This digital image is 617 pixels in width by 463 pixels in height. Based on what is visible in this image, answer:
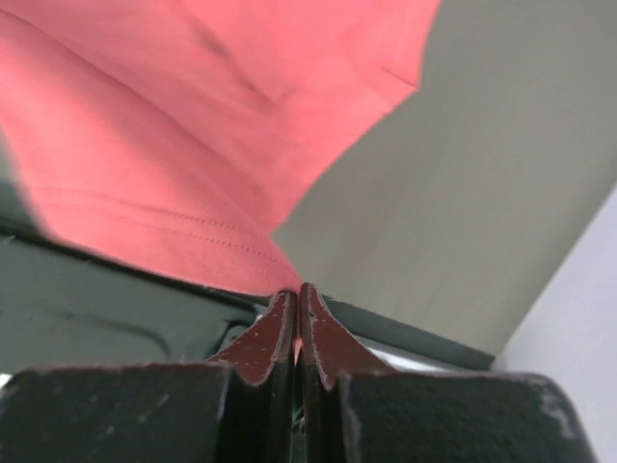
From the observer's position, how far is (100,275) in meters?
0.300

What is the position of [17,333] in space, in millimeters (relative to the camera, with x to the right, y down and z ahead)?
(-230, 78, 295)

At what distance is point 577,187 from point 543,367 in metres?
0.238

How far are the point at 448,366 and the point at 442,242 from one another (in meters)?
0.176

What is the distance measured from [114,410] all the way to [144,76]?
0.917ft

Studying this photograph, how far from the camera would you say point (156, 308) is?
0.324 m

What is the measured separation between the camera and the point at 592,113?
391 millimetres

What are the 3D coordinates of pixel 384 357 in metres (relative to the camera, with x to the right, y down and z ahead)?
(0.085, 0.137, 0.421)

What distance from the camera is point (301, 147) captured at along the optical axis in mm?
310

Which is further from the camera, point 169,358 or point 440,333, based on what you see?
point 440,333

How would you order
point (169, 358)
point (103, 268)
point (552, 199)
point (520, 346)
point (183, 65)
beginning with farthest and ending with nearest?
point (520, 346), point (552, 199), point (169, 358), point (103, 268), point (183, 65)

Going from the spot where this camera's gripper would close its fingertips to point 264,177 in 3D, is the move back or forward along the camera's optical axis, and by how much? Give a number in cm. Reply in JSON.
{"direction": "forward", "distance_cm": 16.3}

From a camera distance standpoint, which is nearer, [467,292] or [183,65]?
[183,65]

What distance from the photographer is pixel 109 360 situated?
32.7 centimetres

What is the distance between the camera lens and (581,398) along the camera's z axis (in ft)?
1.457

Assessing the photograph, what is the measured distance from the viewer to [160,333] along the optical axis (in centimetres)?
33.2

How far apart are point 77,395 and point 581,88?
481 millimetres

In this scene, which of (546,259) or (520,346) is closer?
(546,259)

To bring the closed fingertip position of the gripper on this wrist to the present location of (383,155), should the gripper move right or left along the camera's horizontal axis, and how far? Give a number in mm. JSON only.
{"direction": "right", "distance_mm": 71}

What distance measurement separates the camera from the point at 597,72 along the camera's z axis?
37.5 cm

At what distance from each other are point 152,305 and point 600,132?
48.7cm

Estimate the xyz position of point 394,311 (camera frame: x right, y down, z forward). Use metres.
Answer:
(0.094, 0.083, 0.410)

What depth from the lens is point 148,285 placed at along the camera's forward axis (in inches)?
12.42

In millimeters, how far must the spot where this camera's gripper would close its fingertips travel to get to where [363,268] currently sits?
236

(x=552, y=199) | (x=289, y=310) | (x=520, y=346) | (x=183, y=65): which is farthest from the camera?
(x=520, y=346)

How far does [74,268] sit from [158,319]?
0.079 meters

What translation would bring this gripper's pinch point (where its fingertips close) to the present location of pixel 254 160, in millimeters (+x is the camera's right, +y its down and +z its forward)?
(-39, -80, 156)
